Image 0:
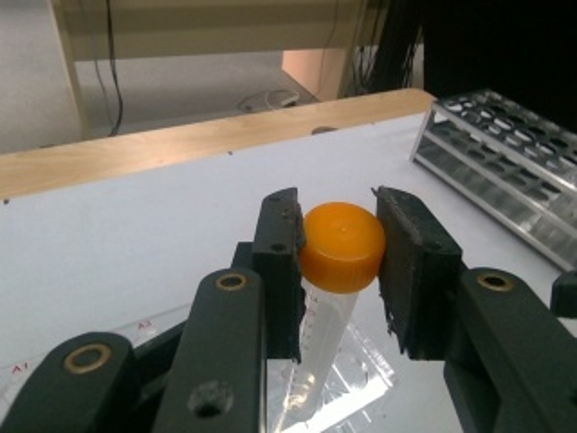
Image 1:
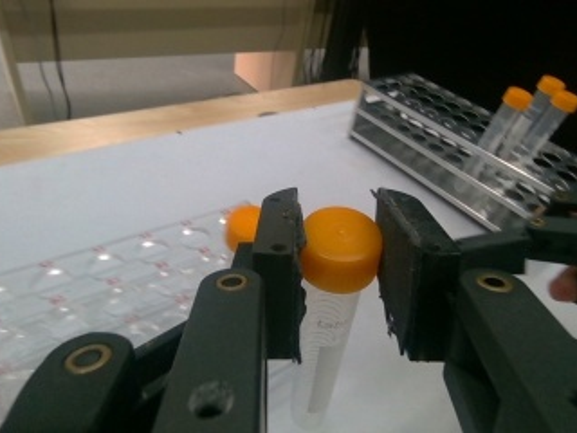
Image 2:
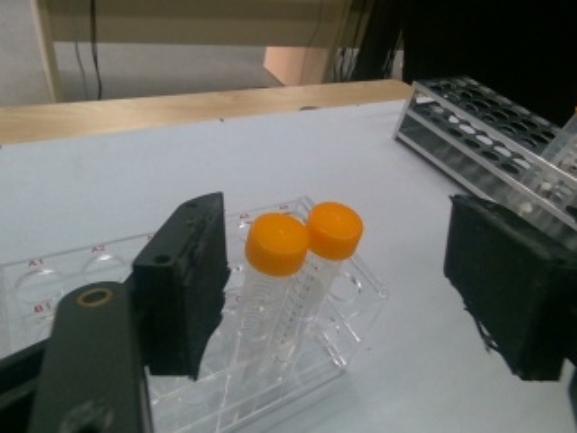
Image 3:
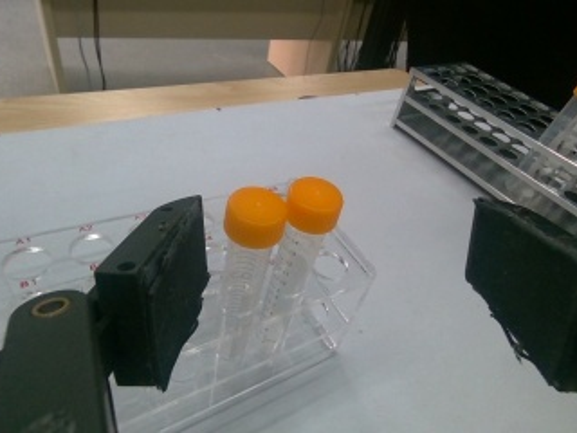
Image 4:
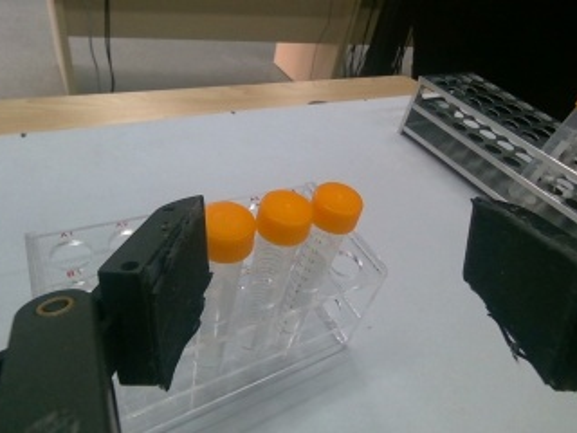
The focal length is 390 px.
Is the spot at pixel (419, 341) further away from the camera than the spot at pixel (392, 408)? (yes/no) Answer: Yes
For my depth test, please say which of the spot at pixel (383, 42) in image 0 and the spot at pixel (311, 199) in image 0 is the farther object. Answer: spot at pixel (383, 42) in image 0
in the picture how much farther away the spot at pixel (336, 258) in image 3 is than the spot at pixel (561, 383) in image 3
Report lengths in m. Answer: 0.122
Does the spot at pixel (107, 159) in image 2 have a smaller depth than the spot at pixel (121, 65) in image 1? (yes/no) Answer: Yes
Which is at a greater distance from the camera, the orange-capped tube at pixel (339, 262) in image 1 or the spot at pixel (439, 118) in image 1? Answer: spot at pixel (439, 118) in image 1
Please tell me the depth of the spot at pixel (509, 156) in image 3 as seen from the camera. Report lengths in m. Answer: 0.375
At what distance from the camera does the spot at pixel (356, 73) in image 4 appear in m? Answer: 1.805
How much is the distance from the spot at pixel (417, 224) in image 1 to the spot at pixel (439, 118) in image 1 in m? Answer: 0.357
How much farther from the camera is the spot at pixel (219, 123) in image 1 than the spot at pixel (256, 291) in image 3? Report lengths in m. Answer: 0.310
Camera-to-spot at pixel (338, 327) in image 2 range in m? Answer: 0.252
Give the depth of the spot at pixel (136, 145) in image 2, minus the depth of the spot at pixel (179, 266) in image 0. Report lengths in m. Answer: 0.064
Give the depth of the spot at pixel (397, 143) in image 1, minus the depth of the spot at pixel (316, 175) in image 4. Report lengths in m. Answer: 0.088
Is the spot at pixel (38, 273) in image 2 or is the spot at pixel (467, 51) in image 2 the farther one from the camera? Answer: spot at pixel (467, 51) in image 2
